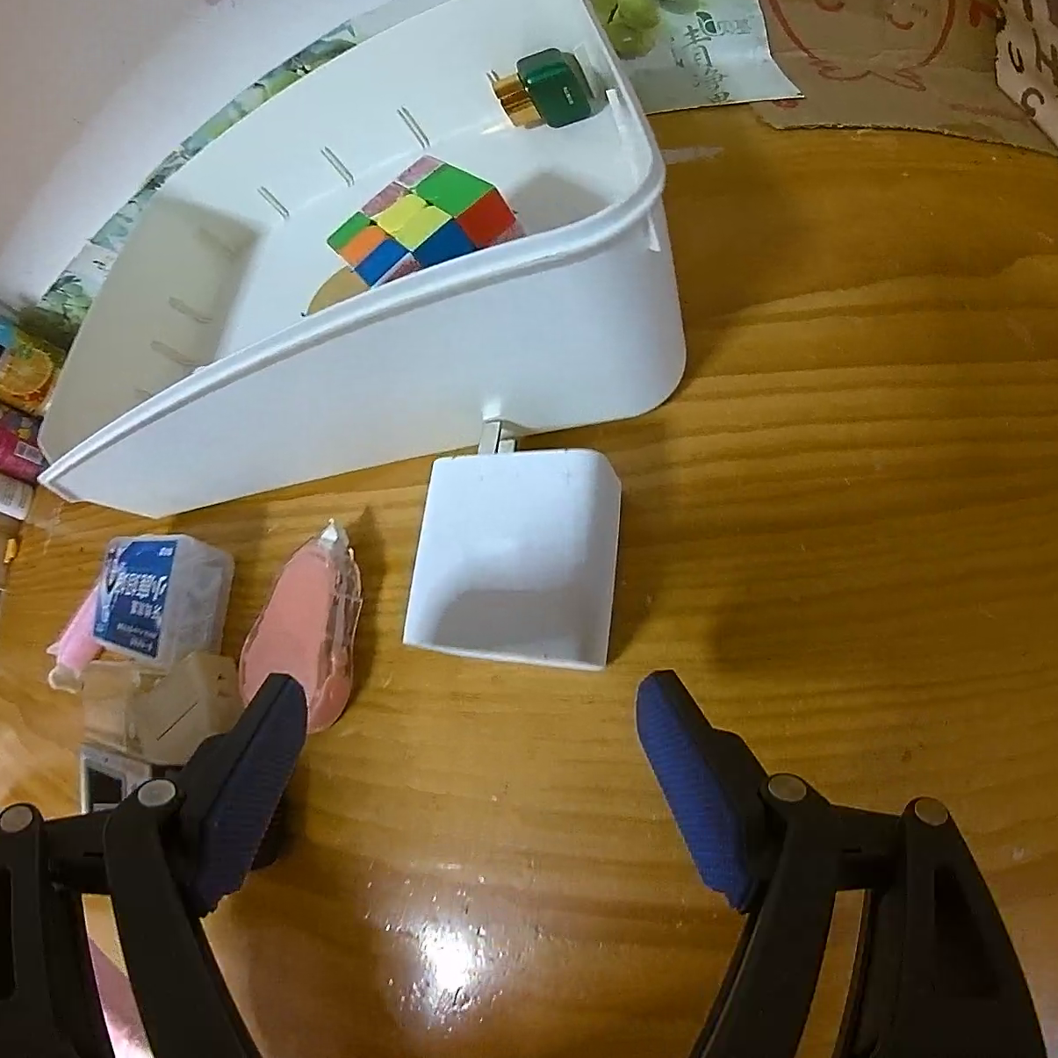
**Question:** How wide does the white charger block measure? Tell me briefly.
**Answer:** 5.6 cm

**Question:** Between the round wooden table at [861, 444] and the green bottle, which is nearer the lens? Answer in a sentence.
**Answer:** The round wooden table is closer.

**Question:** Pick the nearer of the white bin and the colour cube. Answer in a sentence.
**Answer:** The nearer one is the white bin.

